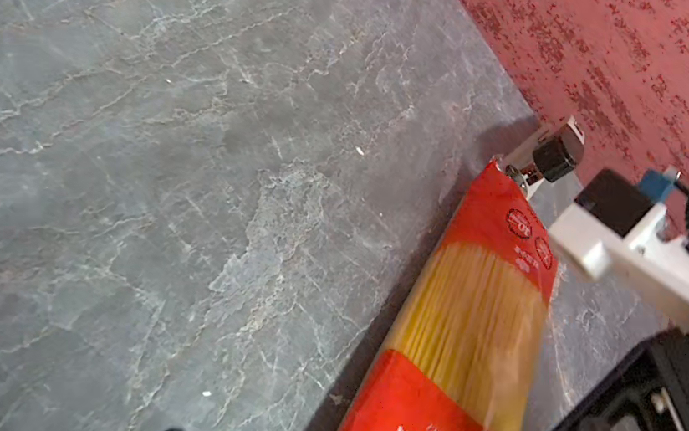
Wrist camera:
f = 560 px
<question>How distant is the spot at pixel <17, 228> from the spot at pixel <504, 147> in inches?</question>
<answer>14.5 in</answer>
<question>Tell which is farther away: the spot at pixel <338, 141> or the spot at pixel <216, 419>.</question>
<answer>the spot at pixel <338, 141></answer>
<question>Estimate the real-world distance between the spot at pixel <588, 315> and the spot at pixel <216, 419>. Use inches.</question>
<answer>12.7 in</answer>
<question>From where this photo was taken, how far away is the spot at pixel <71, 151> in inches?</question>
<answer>9.2 in</answer>
